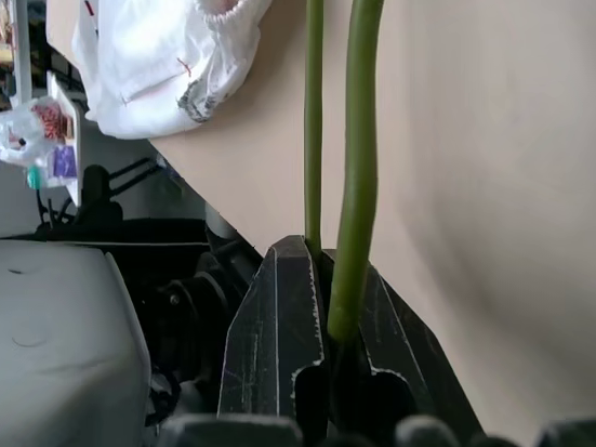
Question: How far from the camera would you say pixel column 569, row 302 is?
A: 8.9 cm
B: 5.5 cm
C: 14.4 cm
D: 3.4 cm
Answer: A

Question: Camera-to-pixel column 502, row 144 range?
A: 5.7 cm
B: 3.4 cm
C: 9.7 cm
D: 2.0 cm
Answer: C

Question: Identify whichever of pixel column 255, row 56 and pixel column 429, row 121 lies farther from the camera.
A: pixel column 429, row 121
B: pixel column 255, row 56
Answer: B

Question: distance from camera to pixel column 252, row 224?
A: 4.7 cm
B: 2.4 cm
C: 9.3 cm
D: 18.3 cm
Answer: D

